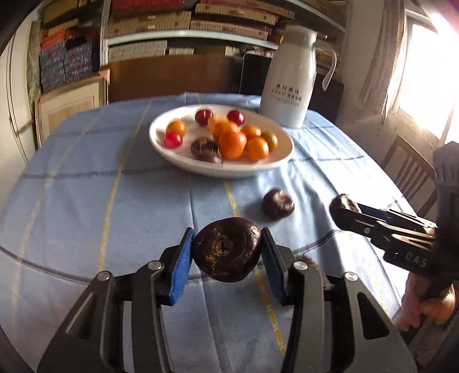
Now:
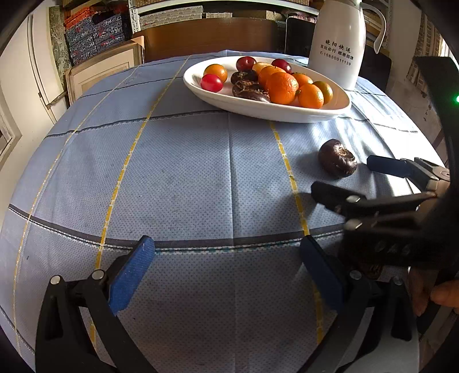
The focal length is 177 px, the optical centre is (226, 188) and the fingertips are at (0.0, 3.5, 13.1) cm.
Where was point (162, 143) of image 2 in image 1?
[135, 199]
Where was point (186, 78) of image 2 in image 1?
[151, 134]
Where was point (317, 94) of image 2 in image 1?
[263, 148]
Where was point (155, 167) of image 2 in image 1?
[133, 220]
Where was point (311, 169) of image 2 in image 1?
[256, 215]
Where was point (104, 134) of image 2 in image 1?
[82, 185]
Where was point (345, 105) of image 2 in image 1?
[287, 153]
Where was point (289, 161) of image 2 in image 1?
[238, 211]
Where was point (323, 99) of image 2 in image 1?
[268, 150]
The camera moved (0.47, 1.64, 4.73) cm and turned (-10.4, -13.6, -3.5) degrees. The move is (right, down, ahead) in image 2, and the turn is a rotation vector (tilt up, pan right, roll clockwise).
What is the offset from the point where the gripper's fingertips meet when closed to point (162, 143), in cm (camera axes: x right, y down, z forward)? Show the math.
Match in image 1: (135, 199)
Lens distortion: too large to triangulate
Depth by eye ≈ 17.2 cm
Right of the camera ≈ -6.7 cm
Down from the camera ≈ -4.8 cm
Offset = (right, down, depth) − fingertips = (-6.7, -4.8, 17.2) − (0.0, 3.5, 13.1) = (-6.7, -8.3, 4.1) cm
Between the fingers? no
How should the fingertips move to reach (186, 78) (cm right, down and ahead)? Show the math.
Match in image 1: (151, 134)
Lens distortion: too large to triangulate
Depth by eye ≈ 20.0 cm
Right of the camera ≈ -5.4 cm
Down from the camera ≈ -14.8 cm
Offset = (right, down, depth) − fingertips = (-5.4, -14.8, 20.0) − (0.0, 3.5, 13.1) = (-5.4, -18.3, 6.9) cm
Between the fingers? no
